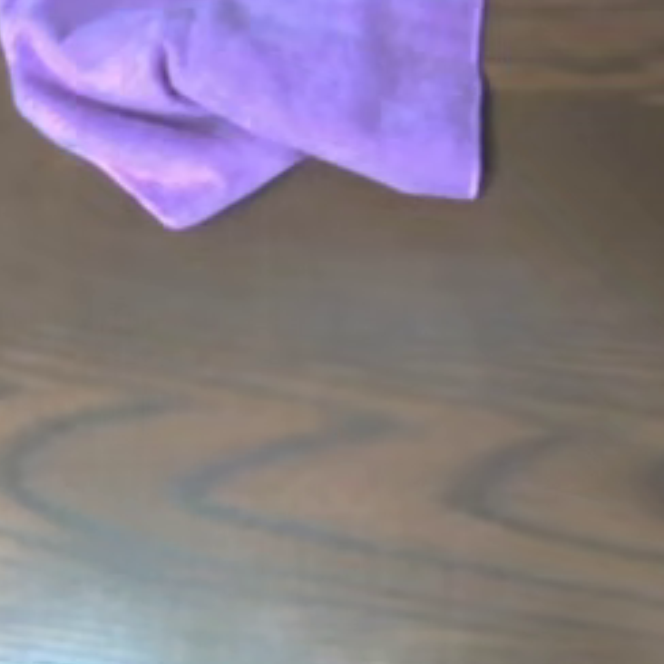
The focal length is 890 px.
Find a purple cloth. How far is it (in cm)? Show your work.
Location: (202, 72)
Opposite edges: (14, 96), (480, 96)
Size in pixels = 480 − 14 = 466 px
Physical size ≈ 24.1 cm
Distance from the camera = focal length × physical size ÷ size in pixels = 890 × 24.1 ÷ 466 = 46.0 cm
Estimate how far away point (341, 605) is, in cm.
42.6
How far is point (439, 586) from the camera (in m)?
0.42
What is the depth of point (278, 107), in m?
0.43
